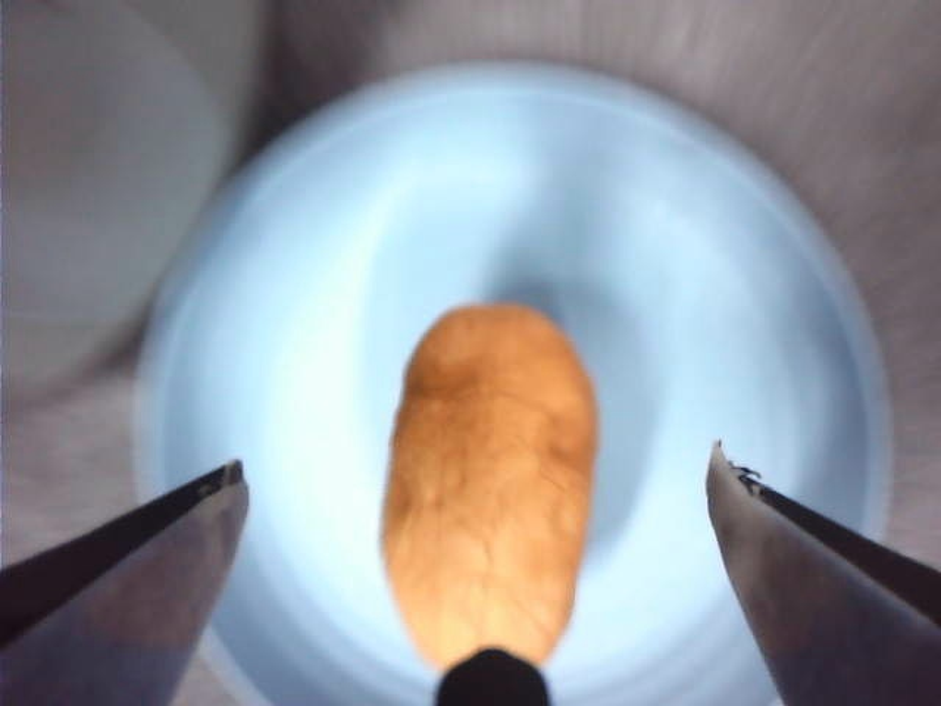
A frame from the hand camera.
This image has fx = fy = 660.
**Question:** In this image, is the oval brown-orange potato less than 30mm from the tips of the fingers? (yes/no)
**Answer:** Yes

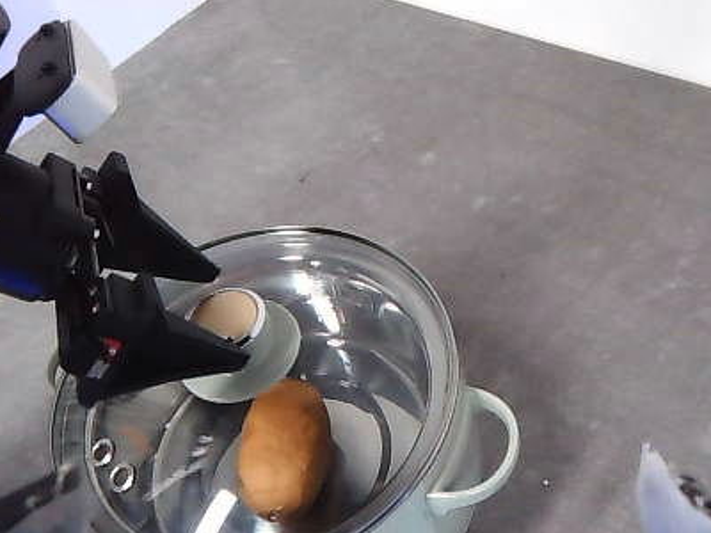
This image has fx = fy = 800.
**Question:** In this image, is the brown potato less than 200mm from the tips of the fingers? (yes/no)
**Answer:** No

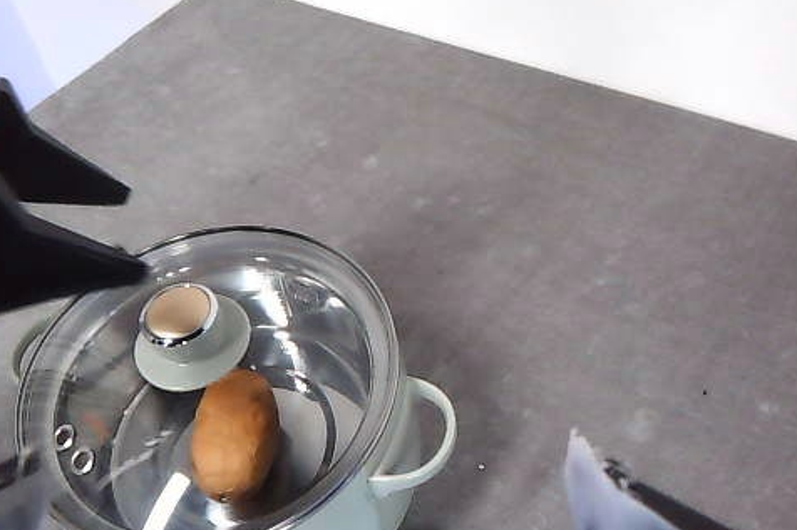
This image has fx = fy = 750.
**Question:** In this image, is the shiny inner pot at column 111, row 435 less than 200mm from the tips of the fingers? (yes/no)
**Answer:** No

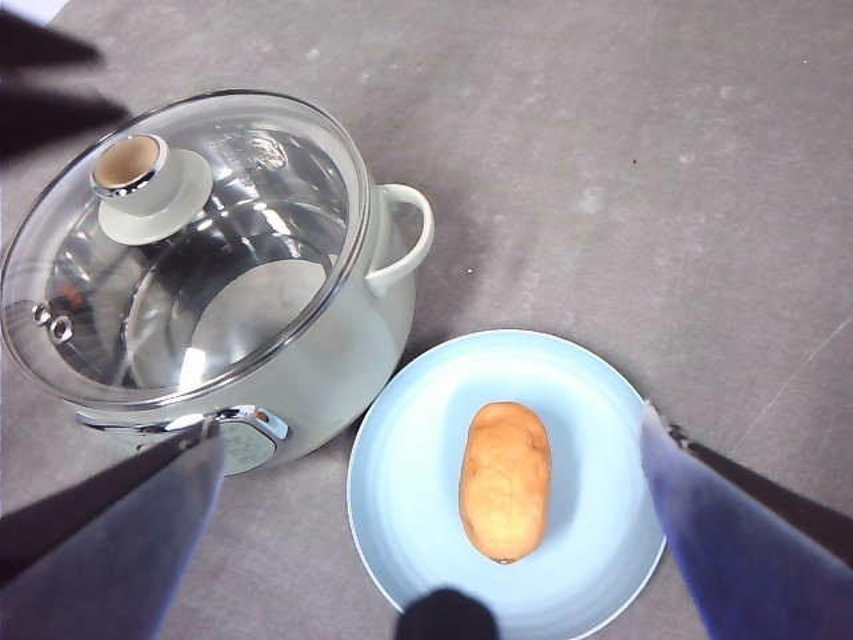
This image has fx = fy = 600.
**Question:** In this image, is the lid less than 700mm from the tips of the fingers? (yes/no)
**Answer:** Yes

